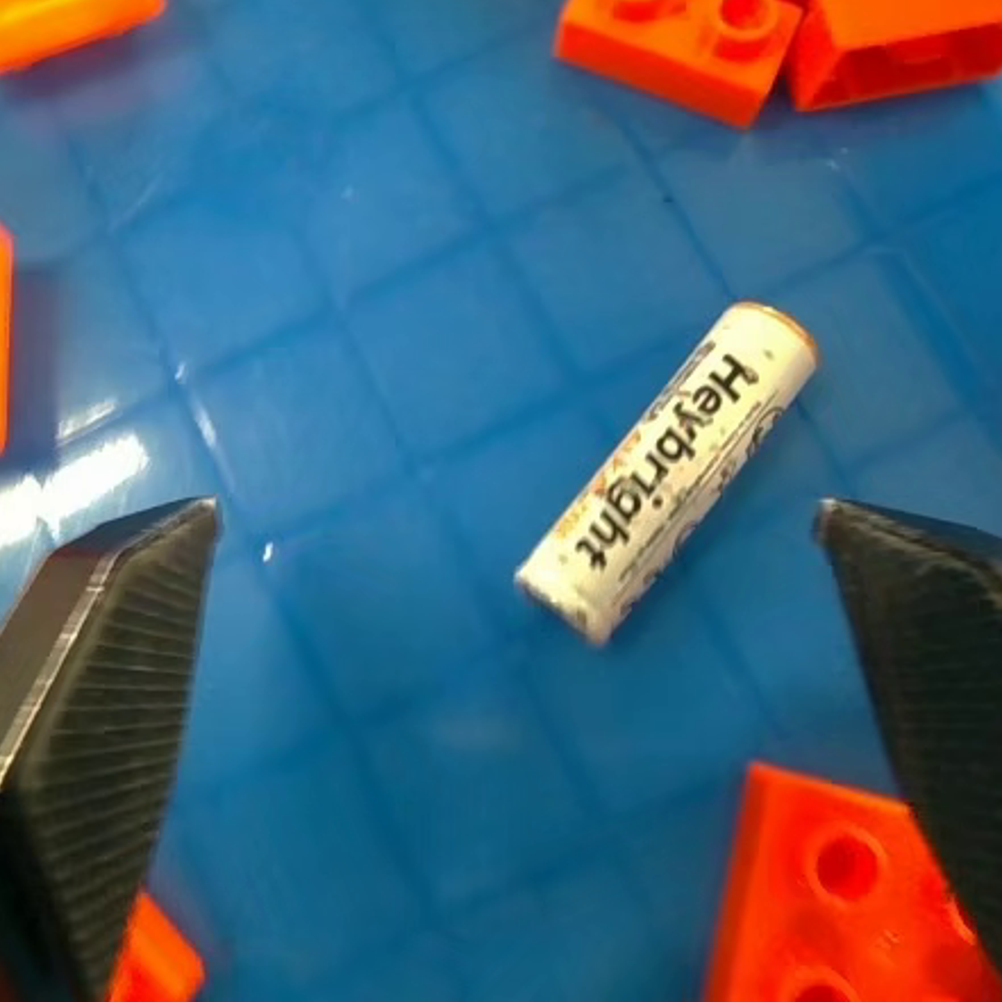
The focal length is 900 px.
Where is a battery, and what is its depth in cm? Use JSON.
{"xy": [746, 371], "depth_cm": 11.8}
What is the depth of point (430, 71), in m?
0.143
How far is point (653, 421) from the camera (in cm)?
11.8
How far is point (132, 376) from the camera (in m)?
0.133
